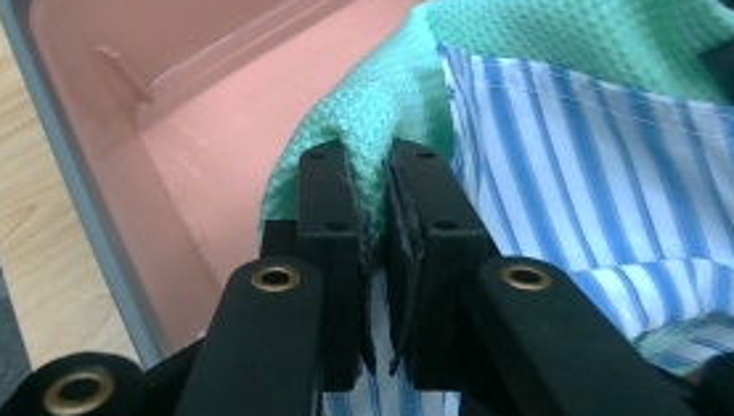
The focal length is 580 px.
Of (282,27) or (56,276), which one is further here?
(282,27)

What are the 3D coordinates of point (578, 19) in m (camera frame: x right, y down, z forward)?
(0.041, -0.037, 0.114)

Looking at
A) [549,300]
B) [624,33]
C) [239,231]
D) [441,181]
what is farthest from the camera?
[239,231]

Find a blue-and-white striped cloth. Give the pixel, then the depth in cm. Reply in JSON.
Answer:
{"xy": [663, 200], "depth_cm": 11.9}

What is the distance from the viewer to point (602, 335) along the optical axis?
0.067 meters

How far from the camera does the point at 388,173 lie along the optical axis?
105mm

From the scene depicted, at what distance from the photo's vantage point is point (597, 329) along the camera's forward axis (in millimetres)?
67

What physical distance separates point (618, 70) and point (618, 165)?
20mm

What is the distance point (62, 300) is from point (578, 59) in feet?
0.712

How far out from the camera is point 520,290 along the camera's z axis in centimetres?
7.4

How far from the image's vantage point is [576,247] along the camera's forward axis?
0.407 feet

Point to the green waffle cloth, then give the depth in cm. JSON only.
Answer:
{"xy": [613, 11], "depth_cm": 12.3}

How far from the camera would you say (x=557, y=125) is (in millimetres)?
129

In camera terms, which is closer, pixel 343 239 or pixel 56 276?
pixel 343 239

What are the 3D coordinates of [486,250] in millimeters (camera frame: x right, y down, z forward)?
(17, 6, 83)

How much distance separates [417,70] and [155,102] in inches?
6.88

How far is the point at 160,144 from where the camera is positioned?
25.8 centimetres

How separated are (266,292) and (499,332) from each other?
0.029 meters

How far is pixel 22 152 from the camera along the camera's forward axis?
27.0 centimetres
